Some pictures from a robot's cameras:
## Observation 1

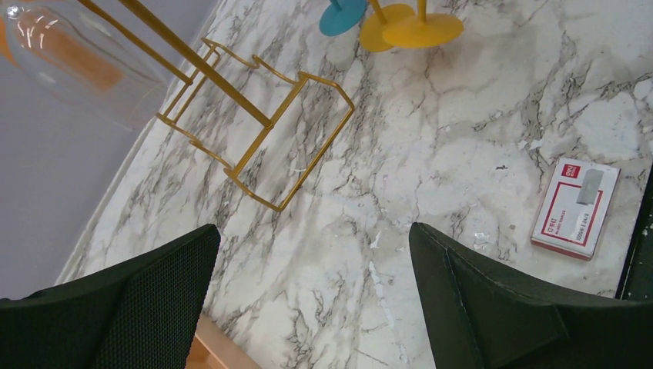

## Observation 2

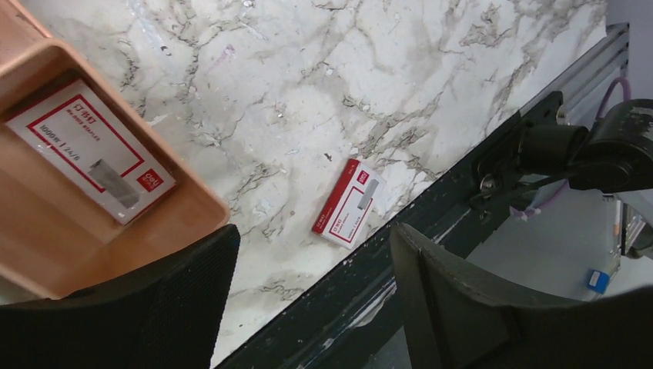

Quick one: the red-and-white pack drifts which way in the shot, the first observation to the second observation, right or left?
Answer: left
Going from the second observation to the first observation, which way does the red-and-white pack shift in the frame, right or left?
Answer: right
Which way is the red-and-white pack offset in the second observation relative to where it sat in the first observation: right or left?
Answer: left
